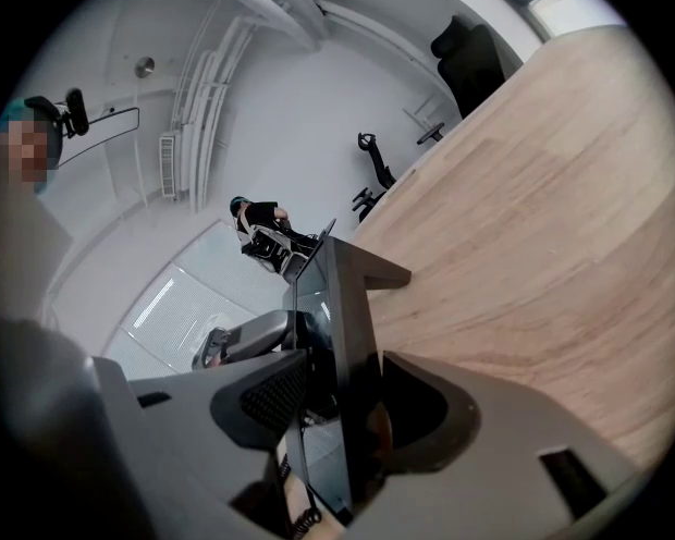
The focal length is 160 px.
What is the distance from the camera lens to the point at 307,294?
0.147 metres

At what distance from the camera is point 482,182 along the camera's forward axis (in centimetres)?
13.7

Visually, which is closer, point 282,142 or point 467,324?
point 467,324

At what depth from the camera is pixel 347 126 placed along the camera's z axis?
147.1 cm

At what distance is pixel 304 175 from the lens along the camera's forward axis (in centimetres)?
194.1

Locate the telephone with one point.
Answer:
(307,523)

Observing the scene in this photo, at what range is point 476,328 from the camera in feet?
0.282

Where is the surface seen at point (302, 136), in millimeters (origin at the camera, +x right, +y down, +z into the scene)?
(-421, -1576, 1628)

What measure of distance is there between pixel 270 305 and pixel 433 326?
2429 mm

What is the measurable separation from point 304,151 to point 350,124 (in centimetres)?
62.6

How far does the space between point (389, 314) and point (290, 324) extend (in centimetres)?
10.7

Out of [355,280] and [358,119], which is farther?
[358,119]

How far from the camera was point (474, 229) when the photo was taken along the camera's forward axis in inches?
4.98

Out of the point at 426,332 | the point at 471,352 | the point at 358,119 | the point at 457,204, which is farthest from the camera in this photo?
the point at 358,119

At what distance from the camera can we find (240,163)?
196.8cm

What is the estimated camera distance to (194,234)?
6.710ft

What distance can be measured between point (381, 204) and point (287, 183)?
203.6 centimetres

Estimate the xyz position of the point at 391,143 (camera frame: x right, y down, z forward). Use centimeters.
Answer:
(57.7, -137.4, 148.5)
